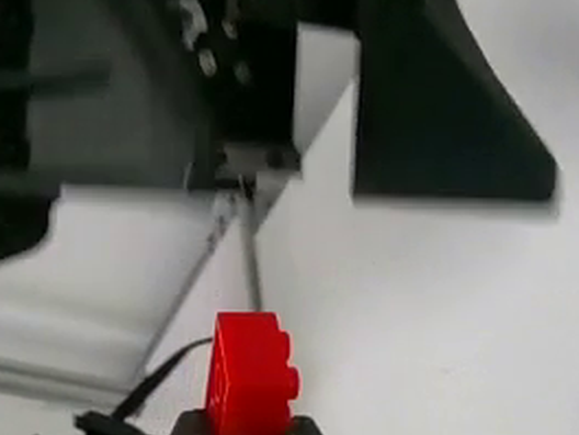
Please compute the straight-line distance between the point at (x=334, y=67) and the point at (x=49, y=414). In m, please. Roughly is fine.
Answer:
0.40
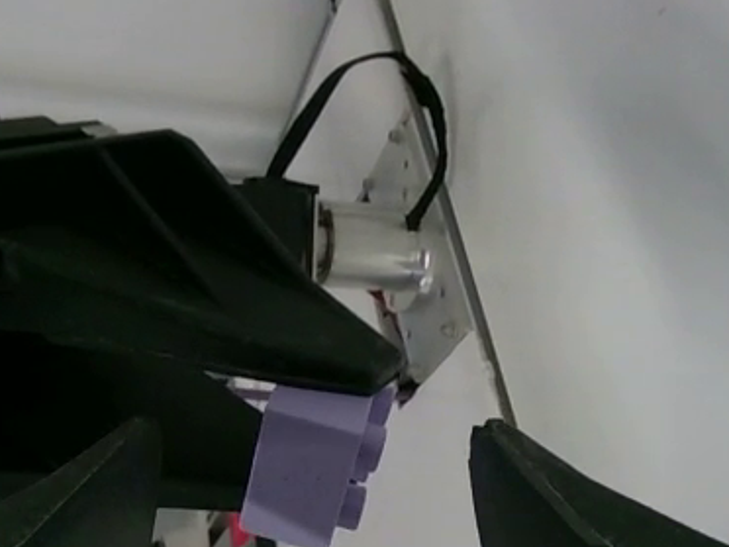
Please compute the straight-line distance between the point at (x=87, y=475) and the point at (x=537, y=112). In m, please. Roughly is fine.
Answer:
0.41
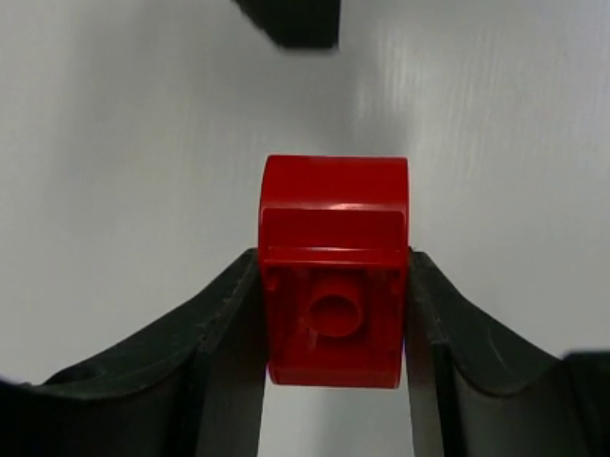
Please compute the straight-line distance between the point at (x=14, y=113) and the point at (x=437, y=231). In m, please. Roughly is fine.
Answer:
0.24
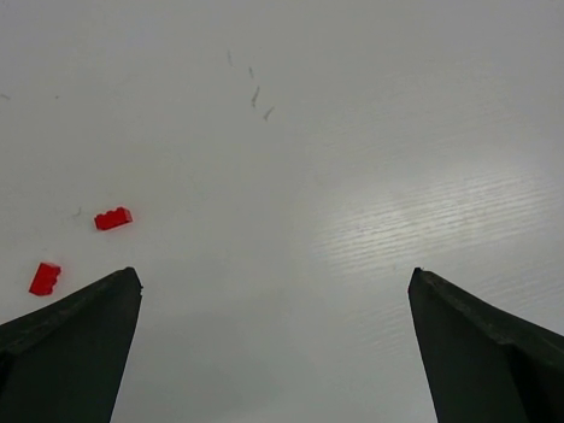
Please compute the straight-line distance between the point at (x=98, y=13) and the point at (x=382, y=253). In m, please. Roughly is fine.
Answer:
0.30
